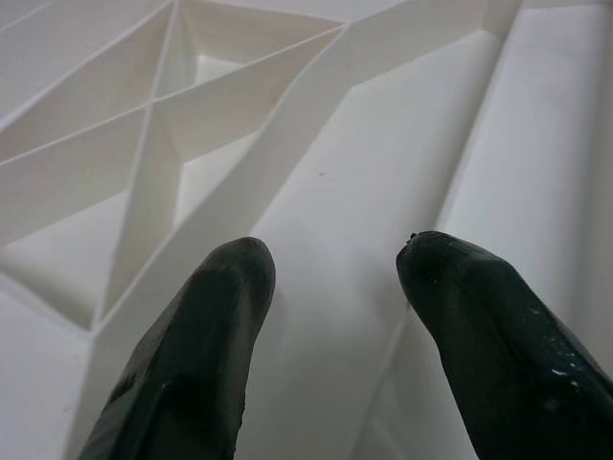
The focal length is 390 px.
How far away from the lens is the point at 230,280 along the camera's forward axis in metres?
0.073

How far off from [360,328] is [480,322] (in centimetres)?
5.6

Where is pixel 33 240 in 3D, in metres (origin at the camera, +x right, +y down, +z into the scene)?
(-0.108, 0.004, 0.149)

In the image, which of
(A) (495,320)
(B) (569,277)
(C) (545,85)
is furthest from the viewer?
(C) (545,85)

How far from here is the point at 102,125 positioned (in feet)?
0.461

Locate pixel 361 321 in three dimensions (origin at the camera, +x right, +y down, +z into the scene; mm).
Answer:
(16, 29, 121)

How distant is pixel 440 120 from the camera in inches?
6.97

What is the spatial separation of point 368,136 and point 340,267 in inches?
2.74

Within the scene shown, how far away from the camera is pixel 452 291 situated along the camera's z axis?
76mm

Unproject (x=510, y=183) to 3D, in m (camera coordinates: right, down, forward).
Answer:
(0.076, -0.017, 0.147)

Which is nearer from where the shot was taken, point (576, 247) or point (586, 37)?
point (576, 247)

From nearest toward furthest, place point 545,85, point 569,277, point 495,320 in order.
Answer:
point 495,320, point 569,277, point 545,85

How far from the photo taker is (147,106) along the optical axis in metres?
0.147

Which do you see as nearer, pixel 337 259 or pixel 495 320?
pixel 495 320

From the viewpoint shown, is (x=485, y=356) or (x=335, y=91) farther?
(x=335, y=91)

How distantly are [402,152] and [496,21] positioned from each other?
0.103 metres

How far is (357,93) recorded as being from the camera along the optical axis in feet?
0.630

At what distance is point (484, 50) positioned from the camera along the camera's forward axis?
0.654ft

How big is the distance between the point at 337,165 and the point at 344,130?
0.84 inches

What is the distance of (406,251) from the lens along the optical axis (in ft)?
0.326

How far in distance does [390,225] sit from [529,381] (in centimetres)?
9.5

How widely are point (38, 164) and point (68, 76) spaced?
2.07 inches

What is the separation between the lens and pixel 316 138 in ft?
0.589
